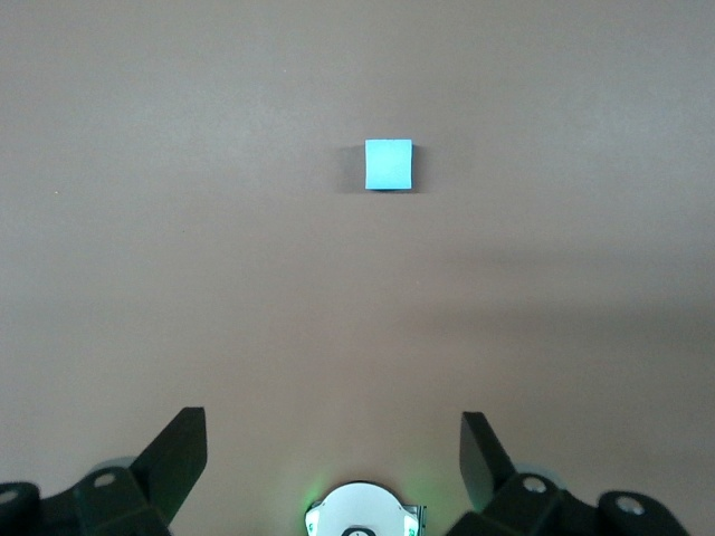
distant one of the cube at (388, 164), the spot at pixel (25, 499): The cube at (388, 164).
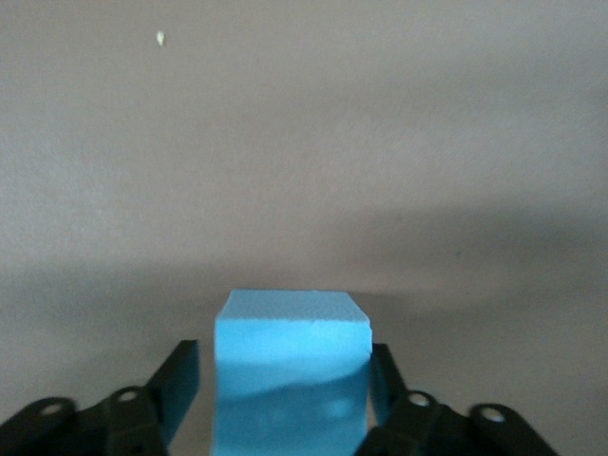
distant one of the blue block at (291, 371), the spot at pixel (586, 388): The spot at pixel (586, 388).
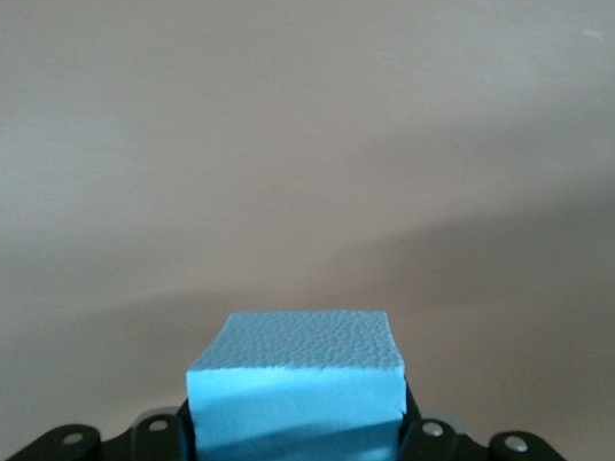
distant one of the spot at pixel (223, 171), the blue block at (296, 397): The spot at pixel (223, 171).
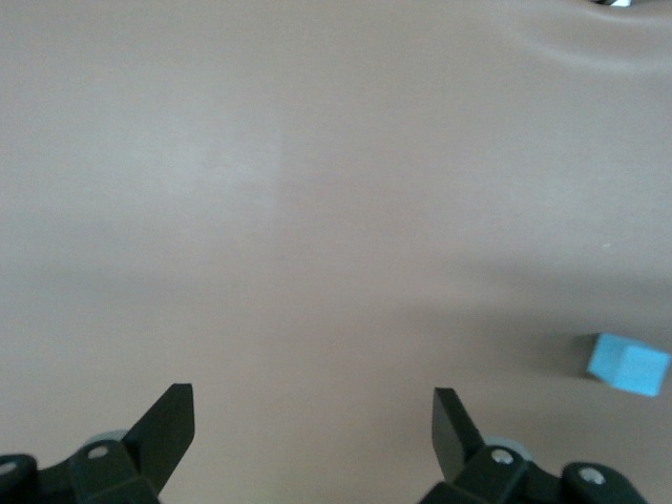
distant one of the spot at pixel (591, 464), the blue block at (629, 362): The blue block at (629, 362).
